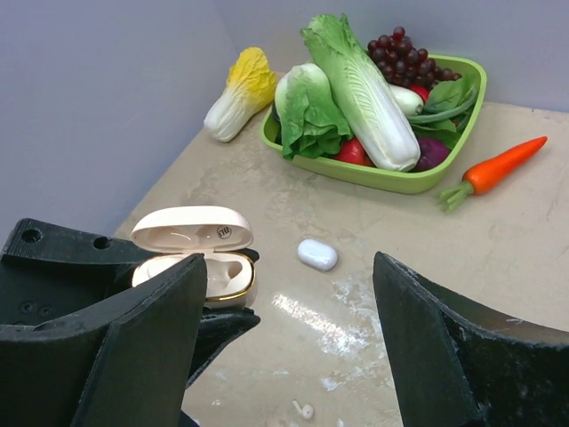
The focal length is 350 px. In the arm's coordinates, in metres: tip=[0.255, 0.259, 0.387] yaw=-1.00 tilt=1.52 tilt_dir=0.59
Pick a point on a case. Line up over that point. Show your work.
Case: pixel (233, 275)
Where the gripper would land: (379, 402)
Gap right in the image ≈ -0.027 m
Gap up in the image ≈ -0.002 m
Image right, in the arm's axes = (cos(yaw), sin(yaw)) = (cos(-1.00), sin(-1.00)) = (0.540, -0.841)
Image up, in the arm's axes = (-sin(yaw), cos(yaw)) = (0.841, 0.540)
Move = gap right × image right + gap up × image up = -0.027 × (0.540, -0.841) + (-0.002) × (0.841, 0.540) = (-0.016, 0.022) m
New position = tip + move = (0.255, 0.259) + (-0.016, 0.022) = (0.239, 0.281) m
Length of the move = √((-0.016)² + 0.022²) = 0.027 m
Already lined up (within 0.02 m)? 0.027 ≥ 0.02, so no
